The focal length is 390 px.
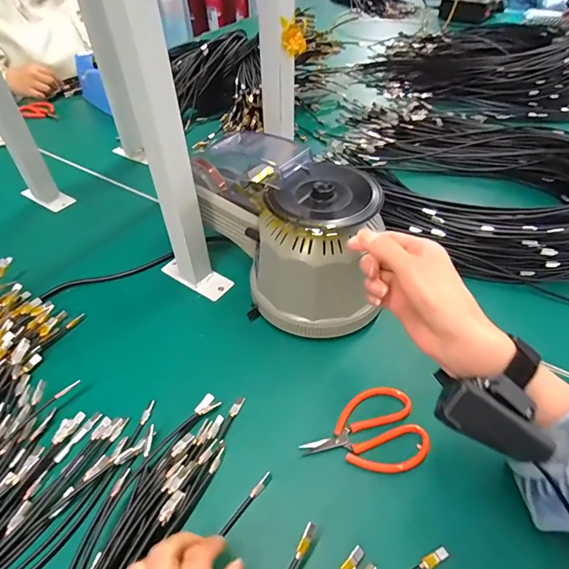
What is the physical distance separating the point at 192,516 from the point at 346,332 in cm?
22.5

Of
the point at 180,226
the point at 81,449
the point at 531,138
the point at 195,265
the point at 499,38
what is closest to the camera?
the point at 81,449

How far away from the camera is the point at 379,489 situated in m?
0.34

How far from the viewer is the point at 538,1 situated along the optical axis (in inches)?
59.49

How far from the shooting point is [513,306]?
511 millimetres

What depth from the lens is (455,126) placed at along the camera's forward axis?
734 millimetres

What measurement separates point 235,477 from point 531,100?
3.152 ft

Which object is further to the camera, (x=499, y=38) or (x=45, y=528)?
(x=499, y=38)

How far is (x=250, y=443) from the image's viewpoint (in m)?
0.36

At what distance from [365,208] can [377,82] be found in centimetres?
79.2

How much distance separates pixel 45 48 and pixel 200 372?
103.2 centimetres

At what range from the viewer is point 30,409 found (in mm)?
386

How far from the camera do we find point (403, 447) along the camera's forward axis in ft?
1.18

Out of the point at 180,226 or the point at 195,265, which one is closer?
the point at 180,226

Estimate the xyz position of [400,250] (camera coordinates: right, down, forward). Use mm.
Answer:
(91, -27, 308)

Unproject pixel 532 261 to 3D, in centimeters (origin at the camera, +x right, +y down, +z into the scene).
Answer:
(31.0, -2.9, 48.9)

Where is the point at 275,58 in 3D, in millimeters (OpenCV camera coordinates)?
(-11, -261, 454)

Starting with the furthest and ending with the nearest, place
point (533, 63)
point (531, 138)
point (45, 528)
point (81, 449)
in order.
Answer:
point (533, 63), point (531, 138), point (81, 449), point (45, 528)

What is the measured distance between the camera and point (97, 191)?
0.67 m

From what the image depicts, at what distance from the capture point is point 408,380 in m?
0.40

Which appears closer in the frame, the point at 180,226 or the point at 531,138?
the point at 180,226

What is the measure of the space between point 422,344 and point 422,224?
0.26 metres

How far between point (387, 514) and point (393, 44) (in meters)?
1.30
